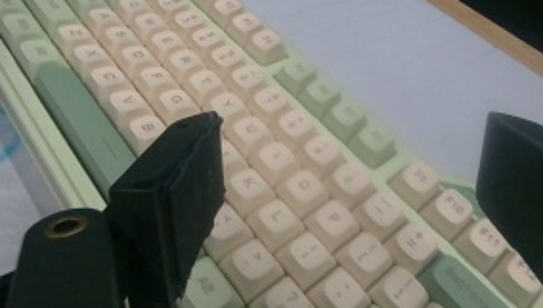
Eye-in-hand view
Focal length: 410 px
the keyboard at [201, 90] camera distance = 0.203 metres
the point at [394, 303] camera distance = 0.149 metres
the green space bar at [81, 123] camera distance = 0.180 metres
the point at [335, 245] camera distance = 0.162 metres
